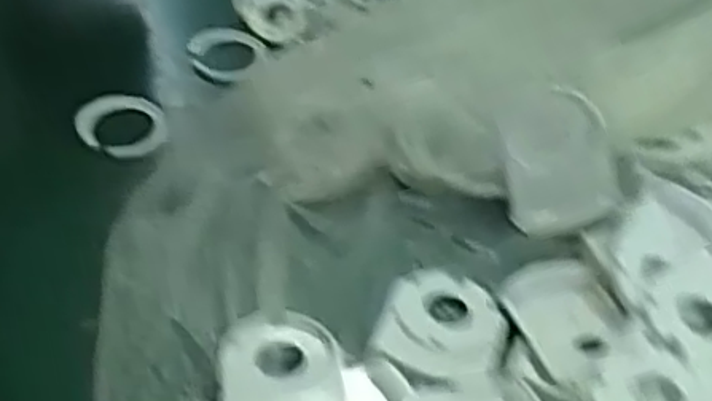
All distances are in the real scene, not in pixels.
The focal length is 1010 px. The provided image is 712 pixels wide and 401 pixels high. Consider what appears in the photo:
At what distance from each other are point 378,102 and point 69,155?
17.6 centimetres

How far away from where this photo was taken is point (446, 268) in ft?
1.813

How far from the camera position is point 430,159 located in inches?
23.26

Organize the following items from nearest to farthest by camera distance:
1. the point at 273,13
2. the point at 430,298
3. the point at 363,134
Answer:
the point at 430,298 < the point at 363,134 < the point at 273,13

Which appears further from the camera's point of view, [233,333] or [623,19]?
[623,19]

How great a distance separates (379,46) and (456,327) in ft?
0.587

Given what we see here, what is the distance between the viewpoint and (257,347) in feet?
1.592

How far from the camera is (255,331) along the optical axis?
1.607 ft

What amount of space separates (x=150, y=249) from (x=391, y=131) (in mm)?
152

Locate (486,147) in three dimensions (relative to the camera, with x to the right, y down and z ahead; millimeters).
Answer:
(74, -30, 579)

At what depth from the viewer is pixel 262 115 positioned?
0.584m

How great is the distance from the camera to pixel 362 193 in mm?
576

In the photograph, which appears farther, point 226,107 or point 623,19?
point 623,19

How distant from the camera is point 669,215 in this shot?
55.4 centimetres

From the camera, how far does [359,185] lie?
0.579m

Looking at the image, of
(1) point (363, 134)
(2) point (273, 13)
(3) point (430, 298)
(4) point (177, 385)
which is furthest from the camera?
(2) point (273, 13)

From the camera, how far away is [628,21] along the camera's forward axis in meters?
0.681

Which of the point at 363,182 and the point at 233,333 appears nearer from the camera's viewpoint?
the point at 233,333

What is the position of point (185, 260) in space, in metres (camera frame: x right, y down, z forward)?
(-0.087, 0.030, 0.514)

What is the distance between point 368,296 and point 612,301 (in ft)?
0.408

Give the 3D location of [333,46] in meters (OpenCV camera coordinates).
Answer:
(-0.014, -0.095, 0.624)

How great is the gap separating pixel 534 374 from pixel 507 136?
14.7cm

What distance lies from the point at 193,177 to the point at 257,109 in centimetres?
6.2
